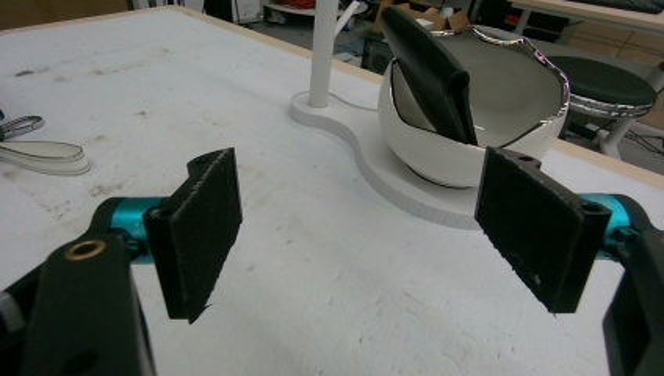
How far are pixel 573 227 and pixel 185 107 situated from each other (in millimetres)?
364

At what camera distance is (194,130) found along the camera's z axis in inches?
12.83

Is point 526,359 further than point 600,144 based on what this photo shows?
No

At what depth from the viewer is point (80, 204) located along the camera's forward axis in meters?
0.241

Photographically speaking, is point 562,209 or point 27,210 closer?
point 562,209

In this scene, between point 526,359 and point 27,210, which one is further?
point 27,210

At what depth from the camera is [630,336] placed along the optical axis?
0.064 metres

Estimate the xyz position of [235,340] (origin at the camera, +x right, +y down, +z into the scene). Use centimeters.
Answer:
(-5.1, 8.1, 18.0)

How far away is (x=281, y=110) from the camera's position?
0.372 metres

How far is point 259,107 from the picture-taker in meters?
0.373

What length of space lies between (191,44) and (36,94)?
21.0cm

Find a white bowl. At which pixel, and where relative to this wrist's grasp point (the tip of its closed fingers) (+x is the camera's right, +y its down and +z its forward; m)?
(437, 154), offset (0.064, -0.029, 0.121)

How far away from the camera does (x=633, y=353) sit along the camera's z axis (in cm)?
6.3

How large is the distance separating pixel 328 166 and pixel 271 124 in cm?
8.6

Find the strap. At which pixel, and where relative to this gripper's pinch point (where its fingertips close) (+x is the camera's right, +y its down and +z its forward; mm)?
(43, 157), offset (-243, -31, 161)

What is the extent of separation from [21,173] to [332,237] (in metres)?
0.245

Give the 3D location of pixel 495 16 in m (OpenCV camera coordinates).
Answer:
(1.188, -1.238, 2.446)

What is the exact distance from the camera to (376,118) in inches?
13.79

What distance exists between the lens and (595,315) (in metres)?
0.214
